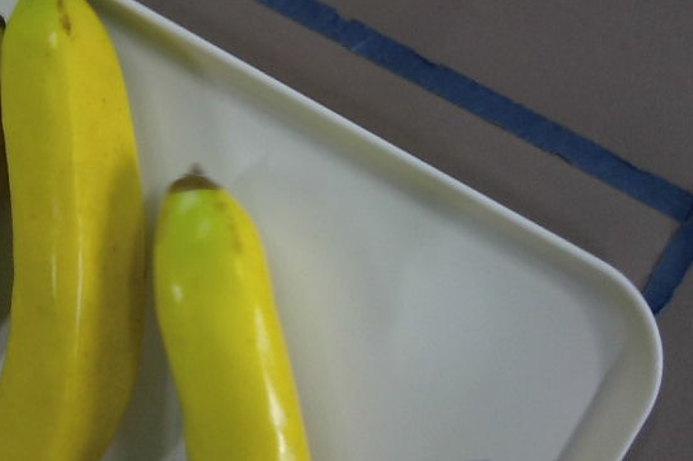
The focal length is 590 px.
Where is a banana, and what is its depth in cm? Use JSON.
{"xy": [216, 307], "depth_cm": 16.2}
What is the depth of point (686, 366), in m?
0.190
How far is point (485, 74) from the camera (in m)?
0.197
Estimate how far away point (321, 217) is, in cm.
20.1
